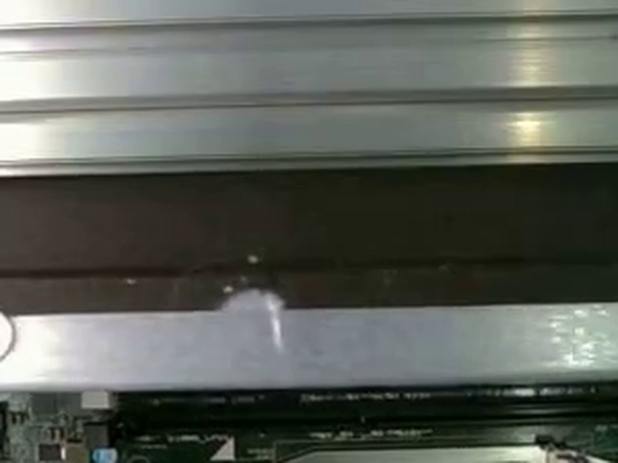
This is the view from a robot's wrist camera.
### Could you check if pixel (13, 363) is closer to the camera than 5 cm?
No.

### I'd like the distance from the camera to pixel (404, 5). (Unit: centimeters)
25.0

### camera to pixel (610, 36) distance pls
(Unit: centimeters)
26.0

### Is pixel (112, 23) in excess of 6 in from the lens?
Yes.

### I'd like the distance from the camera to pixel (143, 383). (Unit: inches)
2.7

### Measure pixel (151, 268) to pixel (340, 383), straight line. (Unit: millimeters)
19

